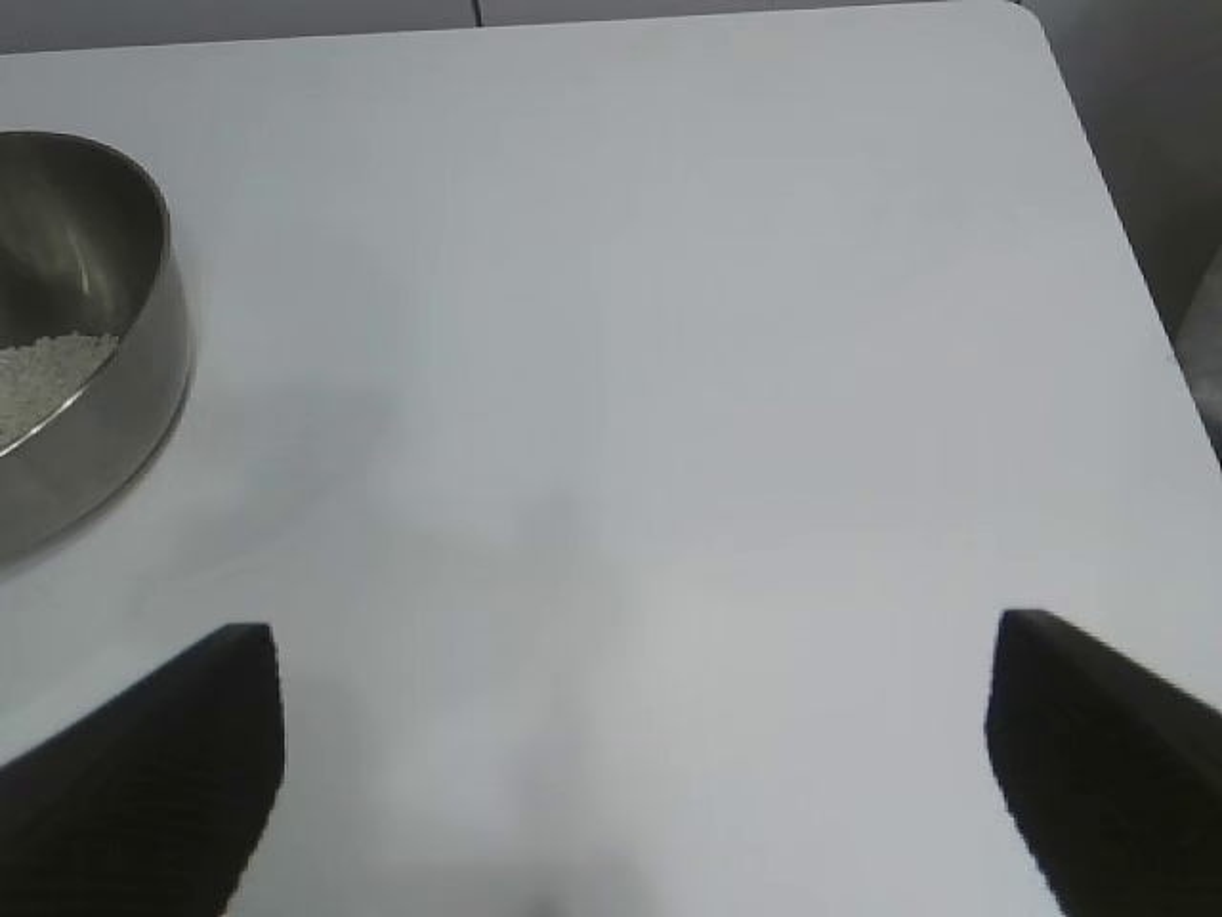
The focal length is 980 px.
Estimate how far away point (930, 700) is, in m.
0.340
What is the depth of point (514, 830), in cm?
31.6
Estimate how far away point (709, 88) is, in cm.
57.0
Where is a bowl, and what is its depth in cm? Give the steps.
Position in the image: (86, 266)
Edge pixels: (95, 142), (95, 509)
Span in pixels = 509 - 142 = 367 px
Physical span ≈ 15.7 cm
Distance from the camera = focal length × physical span / span in pixels = 980 × 15.7 / 367 = 41.9 cm
